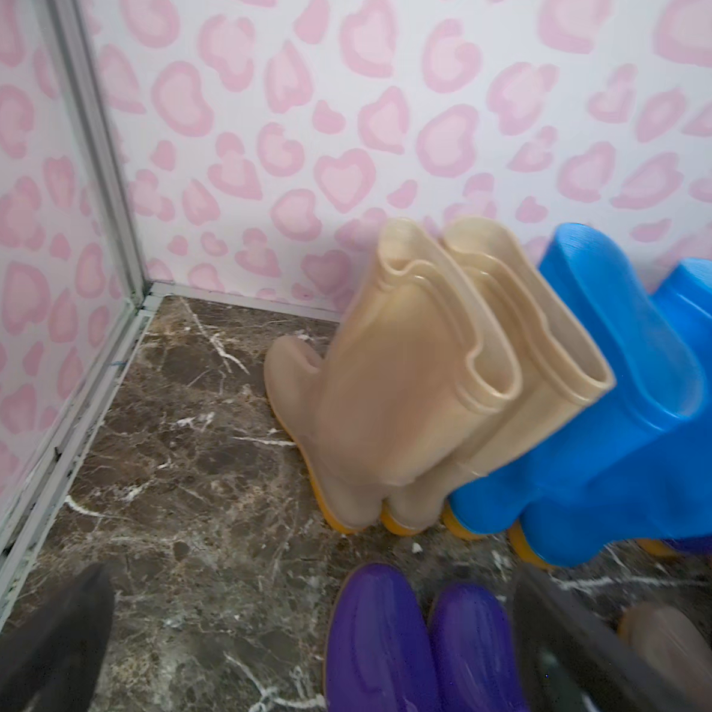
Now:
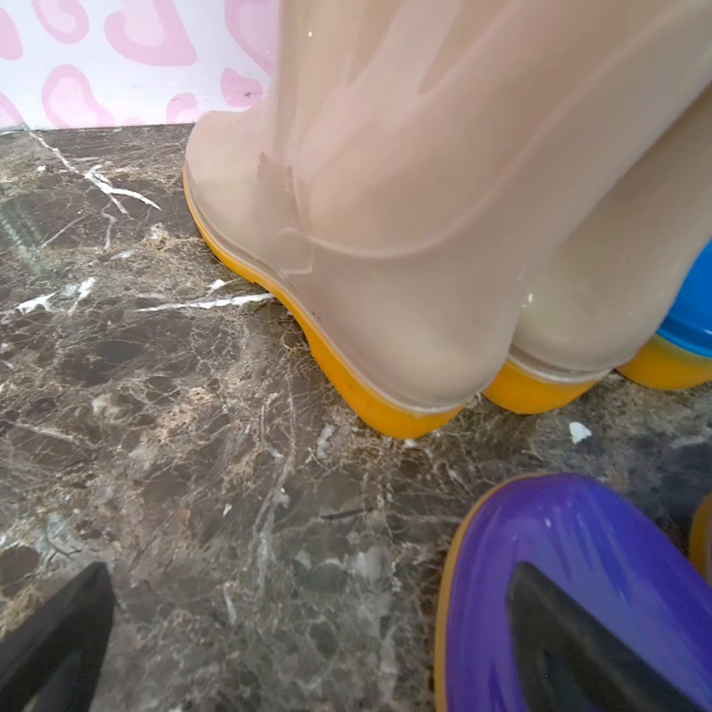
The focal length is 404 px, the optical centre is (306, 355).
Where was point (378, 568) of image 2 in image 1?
[318, 584]
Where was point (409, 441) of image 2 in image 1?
[343, 535]
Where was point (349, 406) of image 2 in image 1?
[321, 512]
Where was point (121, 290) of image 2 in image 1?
[226, 423]
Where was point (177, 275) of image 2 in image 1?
[253, 420]
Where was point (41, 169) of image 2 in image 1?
[187, 329]
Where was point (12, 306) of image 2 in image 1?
[175, 420]
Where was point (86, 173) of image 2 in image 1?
[211, 338]
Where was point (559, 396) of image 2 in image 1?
[407, 532]
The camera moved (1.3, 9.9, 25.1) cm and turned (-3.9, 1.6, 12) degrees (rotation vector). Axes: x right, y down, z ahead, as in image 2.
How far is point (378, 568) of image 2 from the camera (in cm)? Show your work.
Match in image 1: (318, 584)
Lens distortion: small, but non-square pixels can throw off triangulation
Depth ≈ 15.1 cm
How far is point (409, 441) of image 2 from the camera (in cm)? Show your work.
Match in image 1: (343, 535)
Lens distortion: small, but non-square pixels can throw off triangulation
Depth ≈ 17.9 cm
